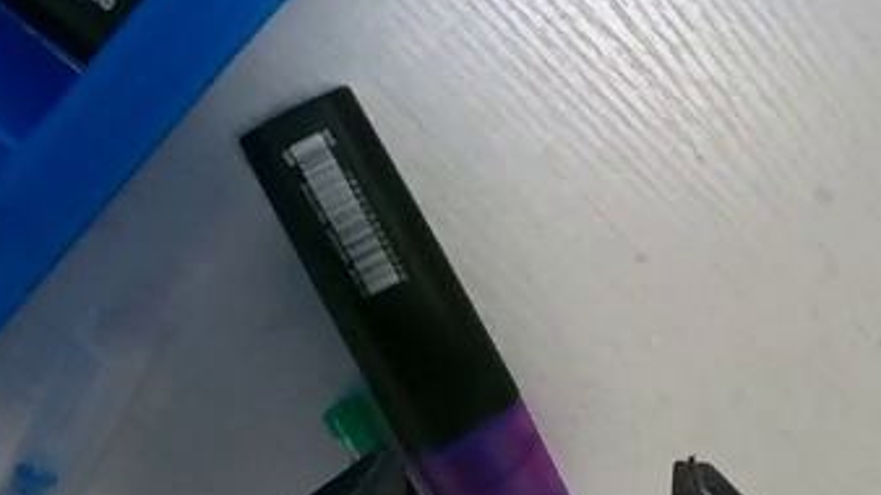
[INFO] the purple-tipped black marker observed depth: 8 inches.
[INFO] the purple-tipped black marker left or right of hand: Left.
